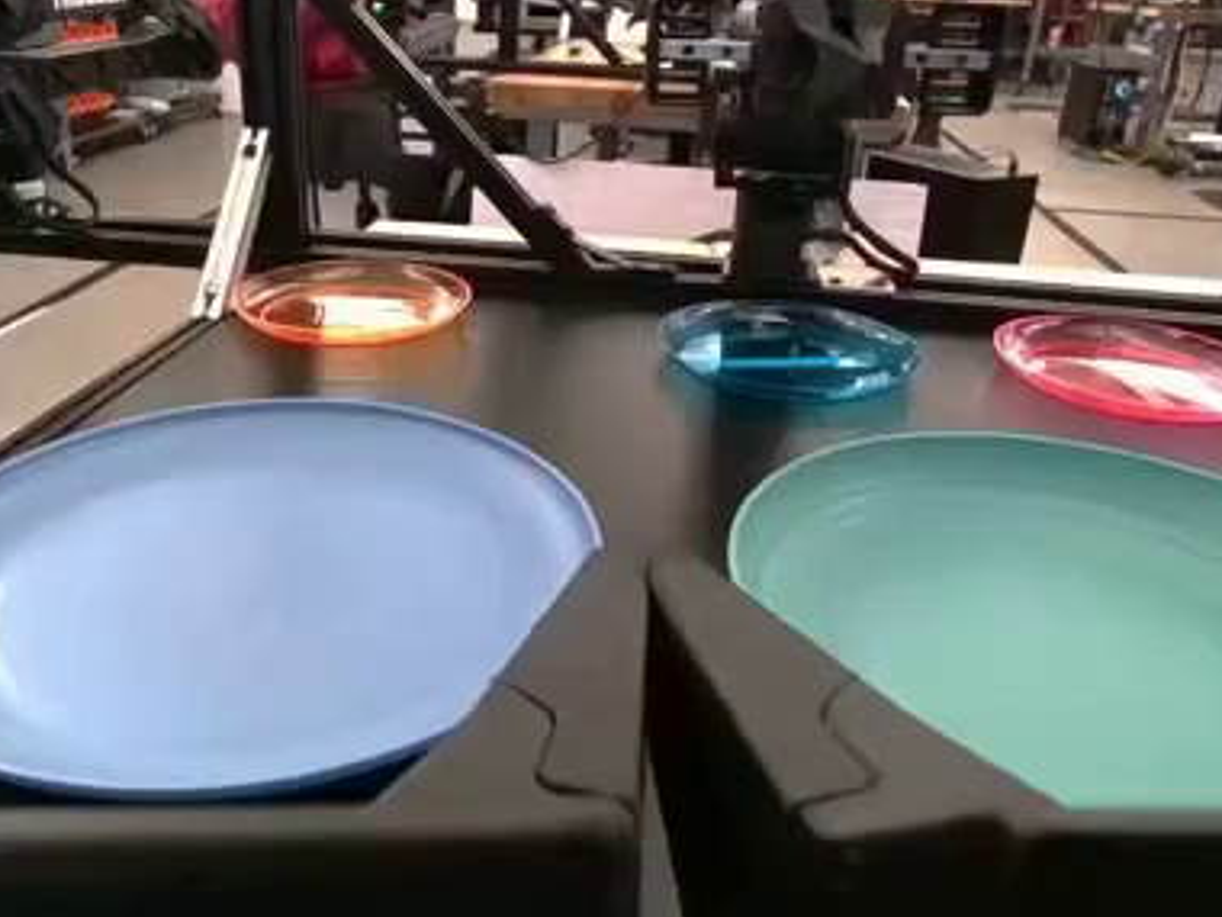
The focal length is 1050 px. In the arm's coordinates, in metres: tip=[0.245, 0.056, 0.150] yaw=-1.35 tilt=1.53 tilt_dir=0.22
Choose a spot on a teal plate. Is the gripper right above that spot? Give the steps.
Teal plate: at (1114, 619)
Spot straight below the gripper: below the picture
Offset right in the picture ~ 0.218 m
Offset up in the picture ~ 0.248 m
Picture right, in the arm's axes = (cos(yaw), sin(yaw)) = (cos(-1.35), sin(-1.35)) = (0.219, -0.976)
Picture up, in the arm's axes = (-sin(yaw), cos(yaw)) = (0.976, 0.219)
Move = offset right * picture right + offset up * picture up = 0.218 * (0.219, -0.976) + 0.248 * (0.976, 0.219) = (0.290, -0.158) m
Goal = tip + move = (0.245, 0.056) + (0.290, -0.158) = (0.535, -0.102) m
Distance to move = sqrt(0.290**2 + (-0.158)**2) = 0.330 m
Lined up (within 0.02 m)? 0.330 >= 0.02, so no
